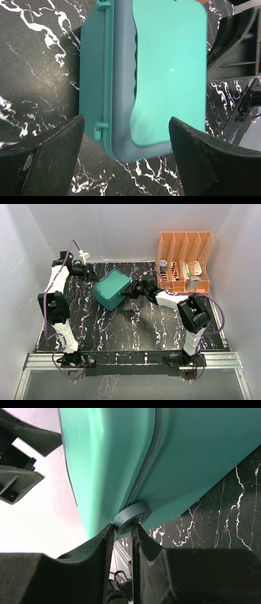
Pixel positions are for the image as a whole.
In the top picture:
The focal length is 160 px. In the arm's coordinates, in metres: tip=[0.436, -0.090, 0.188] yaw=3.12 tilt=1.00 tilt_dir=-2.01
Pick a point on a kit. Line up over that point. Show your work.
Kit: pixel (163, 73)
Going straight down, the gripper lands at: (117, 117)
Error right in the image ≈ 0.059 m
Error up in the image ≈ 0.049 m
Image right, in the arm's axes = (cos(yaw), sin(yaw)) = (cos(3.12), sin(3.12)) = (-1.000, 0.022)
Image up, in the arm's axes = (-sin(yaw), cos(yaw)) = (-0.022, -1.000)
Move = error right × image right + error up × image up = 0.059 × (-1.000, 0.022) + 0.049 × (-0.022, -1.000) = (-0.060, -0.048) m
New position = tip + move = (0.436, -0.090) + (-0.060, -0.048) = (0.376, -0.138) m
Length of the move = √((-0.060)² + (-0.048)²) = 0.077 m
Already lined up (within 0.02 m)? 0.077 ≥ 0.02, so no
